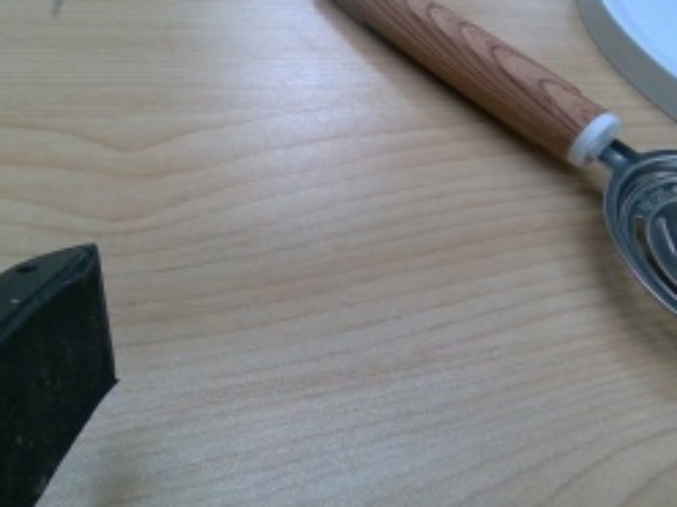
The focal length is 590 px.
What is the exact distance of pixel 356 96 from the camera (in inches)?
7.38

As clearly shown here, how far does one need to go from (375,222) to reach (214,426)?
0.220 feet

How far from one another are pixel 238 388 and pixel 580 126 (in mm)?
118

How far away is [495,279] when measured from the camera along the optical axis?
14.9cm

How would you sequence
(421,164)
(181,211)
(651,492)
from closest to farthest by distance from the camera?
(651,492), (181,211), (421,164)

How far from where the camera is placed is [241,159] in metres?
0.161

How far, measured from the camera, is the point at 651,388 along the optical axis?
13.6cm

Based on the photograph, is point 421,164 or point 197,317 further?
point 421,164

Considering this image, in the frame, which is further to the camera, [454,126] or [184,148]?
[454,126]

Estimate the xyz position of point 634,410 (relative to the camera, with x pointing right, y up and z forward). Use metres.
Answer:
(0.066, -0.035, 0.131)

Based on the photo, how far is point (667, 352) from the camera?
0.143 m

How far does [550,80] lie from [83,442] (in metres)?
0.155

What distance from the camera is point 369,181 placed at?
0.538 ft

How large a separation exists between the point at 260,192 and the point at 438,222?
48 mm

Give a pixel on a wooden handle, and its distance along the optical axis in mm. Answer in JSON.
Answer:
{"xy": [582, 156], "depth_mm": 168}

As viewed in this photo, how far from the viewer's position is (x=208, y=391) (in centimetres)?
11.9

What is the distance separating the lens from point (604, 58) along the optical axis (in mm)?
227

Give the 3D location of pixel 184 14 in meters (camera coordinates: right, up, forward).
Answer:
(-0.052, 0.081, 0.201)
